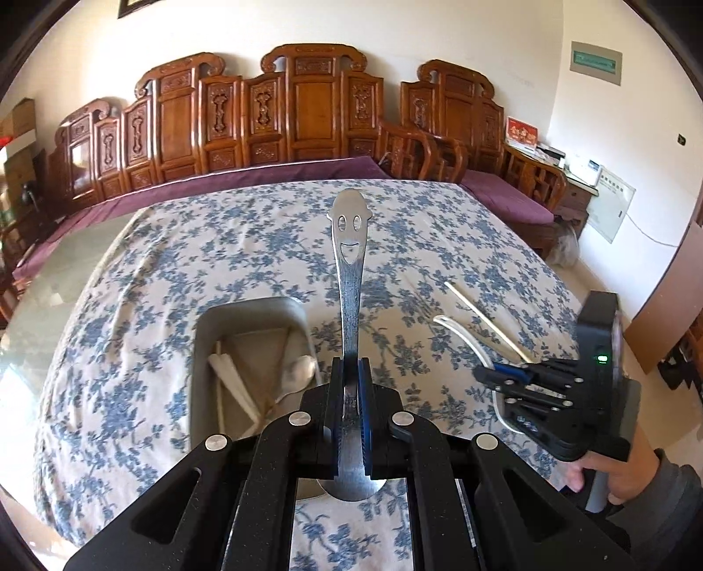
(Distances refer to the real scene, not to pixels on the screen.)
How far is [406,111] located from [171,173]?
1261 mm

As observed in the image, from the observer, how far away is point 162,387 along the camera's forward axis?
0.249 metres

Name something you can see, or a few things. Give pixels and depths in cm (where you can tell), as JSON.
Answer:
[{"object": "grey utensil box", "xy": [207, 325], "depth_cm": 27.1}, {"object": "steel spoon", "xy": [349, 272], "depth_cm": 11.1}, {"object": "grey sleeve", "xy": [665, 507]}, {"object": "carved wooden bench", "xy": [286, 119], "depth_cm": 106.5}, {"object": "white spoon", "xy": [462, 334], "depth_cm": 33.5}]

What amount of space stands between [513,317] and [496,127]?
1.533 m

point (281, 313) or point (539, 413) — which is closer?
point (539, 413)

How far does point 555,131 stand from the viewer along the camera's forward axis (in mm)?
1286

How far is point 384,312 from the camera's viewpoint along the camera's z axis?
359mm

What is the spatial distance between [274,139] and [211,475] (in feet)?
4.508

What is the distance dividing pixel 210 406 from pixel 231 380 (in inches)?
1.50

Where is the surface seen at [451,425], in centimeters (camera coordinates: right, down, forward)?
(10.5, 13.4, 24.9)

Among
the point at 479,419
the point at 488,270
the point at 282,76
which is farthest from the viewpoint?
the point at 282,76

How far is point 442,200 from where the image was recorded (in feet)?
2.174

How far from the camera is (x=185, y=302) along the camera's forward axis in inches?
13.64

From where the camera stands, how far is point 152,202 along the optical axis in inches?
34.30

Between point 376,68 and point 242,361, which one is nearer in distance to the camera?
point 242,361

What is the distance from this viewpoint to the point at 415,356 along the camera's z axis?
0.313 meters

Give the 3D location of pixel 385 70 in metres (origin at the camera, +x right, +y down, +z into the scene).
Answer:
(0.182, -1.193, 1.033)

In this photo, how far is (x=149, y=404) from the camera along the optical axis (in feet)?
0.755
